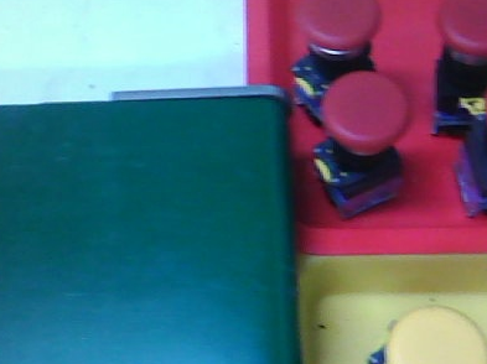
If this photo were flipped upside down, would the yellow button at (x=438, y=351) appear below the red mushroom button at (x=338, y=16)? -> no
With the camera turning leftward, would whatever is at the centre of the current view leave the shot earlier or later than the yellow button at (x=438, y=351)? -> later
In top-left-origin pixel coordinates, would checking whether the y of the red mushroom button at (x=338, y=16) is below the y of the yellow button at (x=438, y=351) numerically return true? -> yes
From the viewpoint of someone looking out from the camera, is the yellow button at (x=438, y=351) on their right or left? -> right
